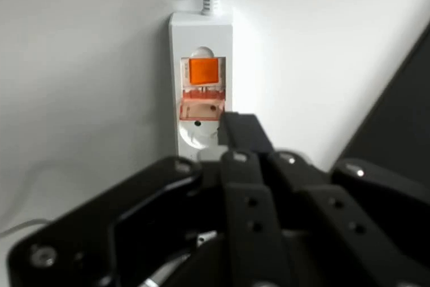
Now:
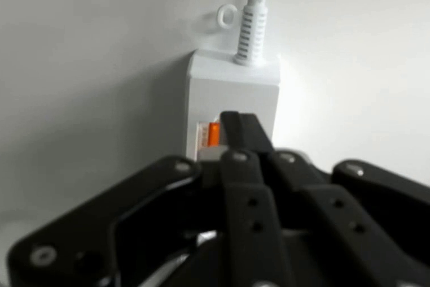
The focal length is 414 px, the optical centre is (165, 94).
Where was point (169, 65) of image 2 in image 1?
[156, 25]
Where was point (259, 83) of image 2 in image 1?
[218, 24]
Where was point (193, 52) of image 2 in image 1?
[172, 13]
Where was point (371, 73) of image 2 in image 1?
[298, 13]
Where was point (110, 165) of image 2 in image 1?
[120, 110]
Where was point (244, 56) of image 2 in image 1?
[207, 9]
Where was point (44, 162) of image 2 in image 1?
[68, 115]
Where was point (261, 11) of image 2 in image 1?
out of view
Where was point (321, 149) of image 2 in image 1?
[273, 76]
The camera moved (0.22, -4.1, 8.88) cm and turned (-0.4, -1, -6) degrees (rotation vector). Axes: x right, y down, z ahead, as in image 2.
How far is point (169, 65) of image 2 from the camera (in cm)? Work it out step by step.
Same point in image 1: (156, 25)
Lens distortion: small
Corrected for the turn = (156, 25) rotated by (0.4, 1, 6) degrees = (171, 22)
Shift in y = 22 - 65 = -43 px
Pixels from centre = 22 - 94 = -72 px
Depth = (focal length * move down - pixels from centre * move ahead) / shift = (414 * (-4.1) - (-72) * 8.88) / (-43) = (-1697.4 - (-639.36)) / (-43) = -1058.04 / (-43) = 24.6 cm
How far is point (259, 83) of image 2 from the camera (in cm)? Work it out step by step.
Same point in image 1: (218, 24)
Lens distortion: small
Corrected for the turn = (218, 24) rotated by (0.4, 1, 6) degrees = (233, 27)
Shift in y = 27 - 83 = -56 px
Pixels from centre = 27 - 94 = -67 px
Depth = (focal length * move down - pixels from centre * move ahead) / shift = (414 * (-4.1) - (-67) * 8.88) / (-56) = (-1697.4 - (-594.96)) / (-56) = -1102.44 / (-56) = 19.7 cm
